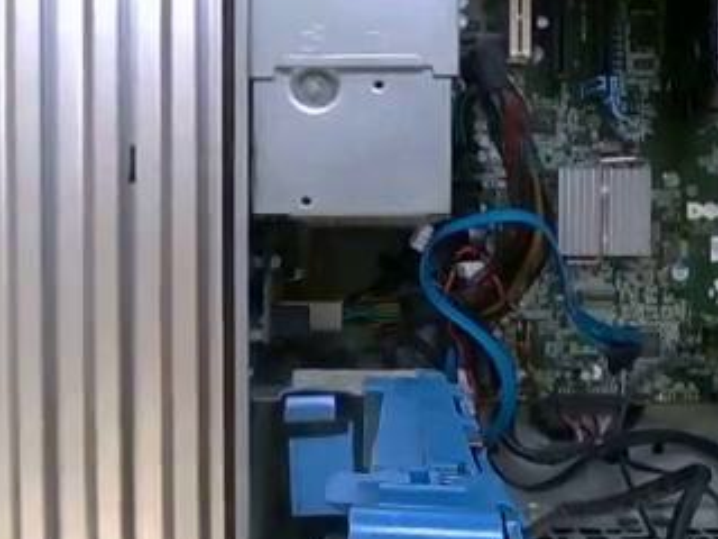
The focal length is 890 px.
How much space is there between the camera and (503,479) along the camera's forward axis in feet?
1.431

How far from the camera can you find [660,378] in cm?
42.9

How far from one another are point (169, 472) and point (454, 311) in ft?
0.640

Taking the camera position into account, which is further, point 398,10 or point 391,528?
point 398,10

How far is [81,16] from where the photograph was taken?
44.1 cm

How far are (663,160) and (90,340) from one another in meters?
0.292

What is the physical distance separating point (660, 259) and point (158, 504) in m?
0.274

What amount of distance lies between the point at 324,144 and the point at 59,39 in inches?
8.85

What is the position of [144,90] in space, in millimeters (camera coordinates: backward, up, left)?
(-442, 89, 107)

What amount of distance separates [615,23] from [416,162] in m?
0.195

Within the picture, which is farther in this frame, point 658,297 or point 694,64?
point 658,297

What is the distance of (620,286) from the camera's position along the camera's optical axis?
426 mm

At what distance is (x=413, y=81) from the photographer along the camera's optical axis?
28.0cm

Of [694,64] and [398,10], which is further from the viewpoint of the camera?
[694,64]

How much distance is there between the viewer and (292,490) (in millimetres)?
289

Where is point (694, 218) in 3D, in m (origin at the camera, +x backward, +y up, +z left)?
(-0.426, 0.024, -0.160)

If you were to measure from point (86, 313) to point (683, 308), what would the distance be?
0.957ft

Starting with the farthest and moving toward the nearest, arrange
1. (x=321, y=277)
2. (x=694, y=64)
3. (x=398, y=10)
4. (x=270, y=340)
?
(x=321, y=277)
(x=694, y=64)
(x=270, y=340)
(x=398, y=10)

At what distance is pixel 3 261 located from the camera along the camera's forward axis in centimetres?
43.8

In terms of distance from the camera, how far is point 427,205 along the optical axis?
281 mm

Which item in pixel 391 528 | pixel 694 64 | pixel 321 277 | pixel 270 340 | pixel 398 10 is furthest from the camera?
pixel 321 277

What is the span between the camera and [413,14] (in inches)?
10.98

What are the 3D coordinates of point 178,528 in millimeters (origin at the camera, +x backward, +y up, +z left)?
(-442, -131, 91)
